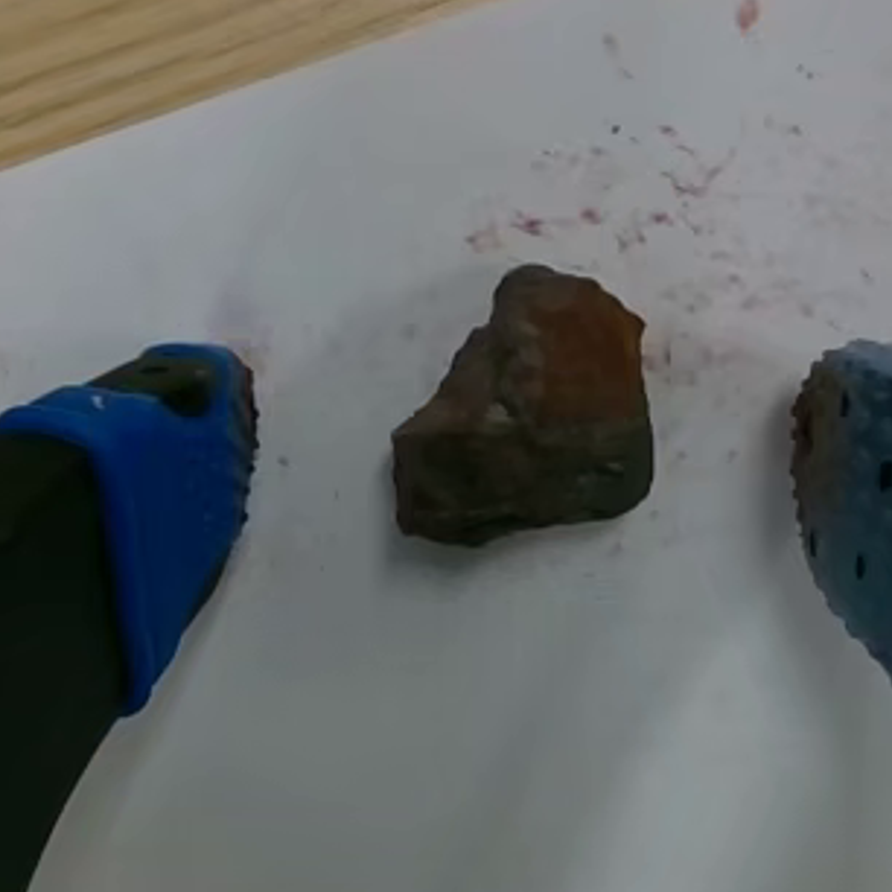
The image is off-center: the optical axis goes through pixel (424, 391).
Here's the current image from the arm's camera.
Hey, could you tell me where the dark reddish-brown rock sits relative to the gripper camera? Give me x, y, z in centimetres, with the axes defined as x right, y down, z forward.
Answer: 0.9, 0.5, 10.6
